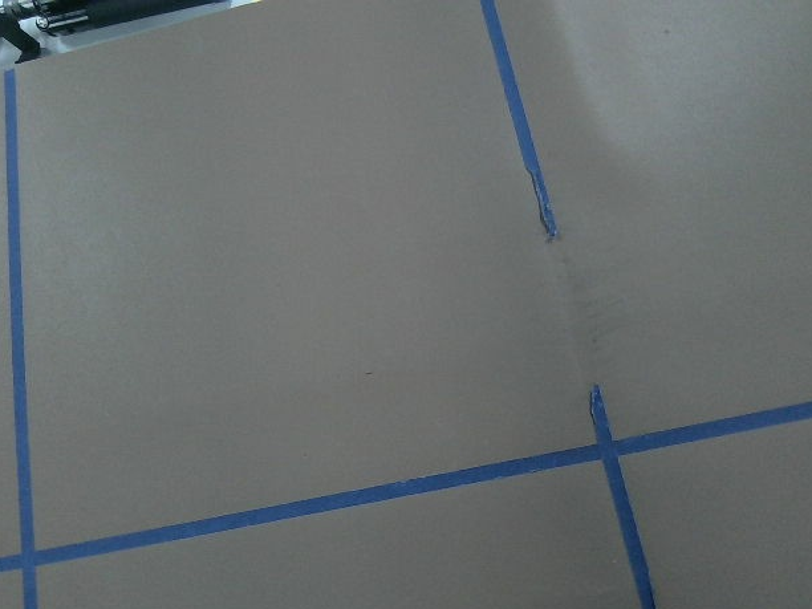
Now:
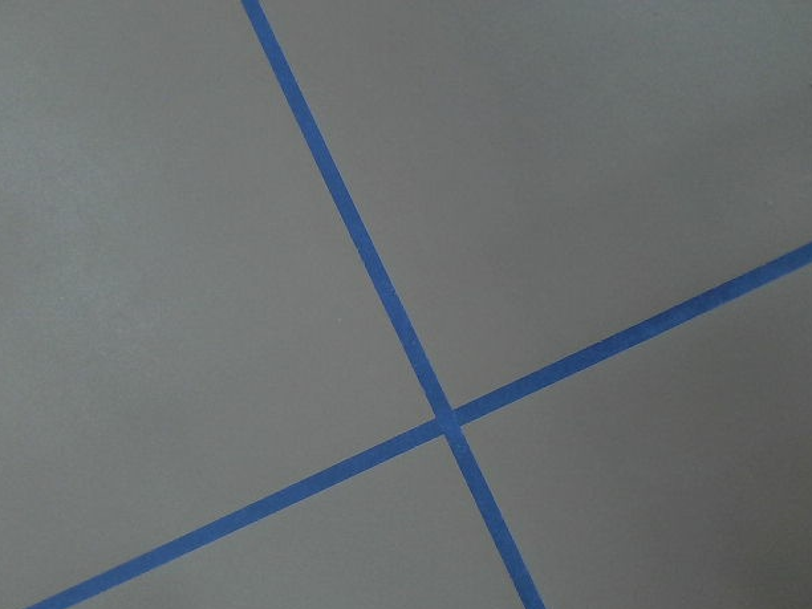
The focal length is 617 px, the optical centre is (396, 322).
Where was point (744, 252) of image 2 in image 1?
[283, 489]
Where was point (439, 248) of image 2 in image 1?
[75, 418]
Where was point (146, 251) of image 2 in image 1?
out of view
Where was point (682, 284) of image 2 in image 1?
[231, 500]
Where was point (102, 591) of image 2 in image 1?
out of view
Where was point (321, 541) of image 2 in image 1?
out of view
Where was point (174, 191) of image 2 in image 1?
out of view
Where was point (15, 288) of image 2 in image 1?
out of view
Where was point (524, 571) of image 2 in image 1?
out of view
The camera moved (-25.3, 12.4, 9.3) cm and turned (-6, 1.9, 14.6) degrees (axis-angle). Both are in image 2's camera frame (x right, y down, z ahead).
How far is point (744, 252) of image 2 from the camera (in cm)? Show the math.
In image 1: (283, 489)
Lens distortion: small
Without the rotation = (283, 489) rotated by (6, -1.9, -14.6) degrees = (302, 448)
Disparity in x = 302 - 744 = -442 px
Pixels from centre = 302 - 396 = -94 px
Depth = (focal length * move right - pixels from centre * move ahead) / disparity = (617 * (-25.3) - (-94) * 9.3) / (-442) = (-15610.1 - (-874.2)) / (-442) = -14735.9 / (-442) = 33.3 cm
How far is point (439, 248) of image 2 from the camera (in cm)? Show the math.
In image 1: (75, 418)
Lens distortion: small
Without the rotation = (75, 418) rotated by (6, -1.9, -14.6) degrees = (81, 434)
Disparity in x = 81 - 439 = -358 px
Pixels from centre = 81 - 396 = -315 px
Depth = (focal length * move right - pixels from centre * move ahead) / disparity = (617 * (-25.3) - (-315) * 9.3) / (-358) = (-15610.1 - (-2929.5)) / (-358) = -12680.6 / (-358) = 35.4 cm
